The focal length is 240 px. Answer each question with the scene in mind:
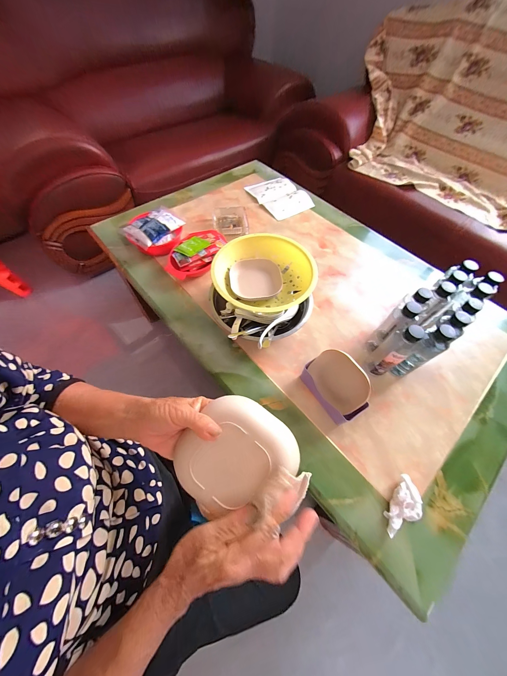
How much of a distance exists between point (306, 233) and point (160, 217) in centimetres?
49.2

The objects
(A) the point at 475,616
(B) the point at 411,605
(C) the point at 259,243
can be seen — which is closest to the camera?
(B) the point at 411,605

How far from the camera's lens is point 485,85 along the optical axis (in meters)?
1.177

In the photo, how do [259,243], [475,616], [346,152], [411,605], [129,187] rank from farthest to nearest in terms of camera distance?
1. [346,152]
2. [129,187]
3. [475,616]
4. [259,243]
5. [411,605]

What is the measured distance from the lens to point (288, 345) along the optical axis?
2.073ft

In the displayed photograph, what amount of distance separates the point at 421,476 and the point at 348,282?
20.73 inches

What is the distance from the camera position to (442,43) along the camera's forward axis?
46.59 inches

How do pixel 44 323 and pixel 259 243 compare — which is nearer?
pixel 259 243

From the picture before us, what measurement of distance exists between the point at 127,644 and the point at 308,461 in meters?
0.358

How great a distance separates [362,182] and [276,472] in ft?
4.940

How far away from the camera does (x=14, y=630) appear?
0.167 metres

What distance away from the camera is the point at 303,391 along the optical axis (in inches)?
22.16

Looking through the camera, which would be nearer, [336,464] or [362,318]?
[336,464]

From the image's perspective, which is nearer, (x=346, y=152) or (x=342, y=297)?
(x=342, y=297)

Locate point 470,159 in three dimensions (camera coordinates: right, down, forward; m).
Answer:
(1.128, -0.926, 1.243)

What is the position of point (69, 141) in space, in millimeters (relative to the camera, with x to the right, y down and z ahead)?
(-805, -860, 1048)

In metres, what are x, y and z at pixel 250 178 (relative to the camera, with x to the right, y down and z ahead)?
(-0.013, -0.693, 1.036)

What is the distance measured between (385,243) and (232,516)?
93.7cm

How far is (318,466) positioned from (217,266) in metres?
0.500

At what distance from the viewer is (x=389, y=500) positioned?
1.517 feet

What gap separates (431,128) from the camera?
1.294m

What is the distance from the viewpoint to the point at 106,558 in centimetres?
25.6

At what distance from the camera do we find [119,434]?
0.288 m
